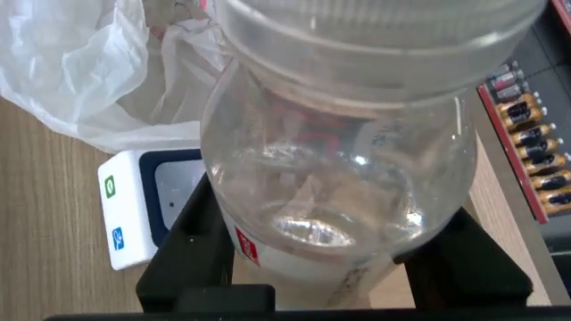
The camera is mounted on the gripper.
- Would point (x=161, y=34) be more than 65 cm from the camera in this shot?
- Nope.
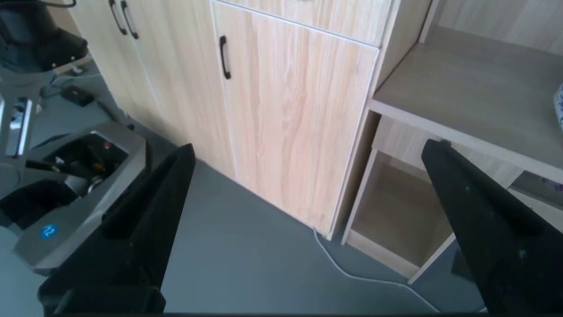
- Would point (x=25, y=32) be more than 24 cm from the camera in this shot?
- Yep.
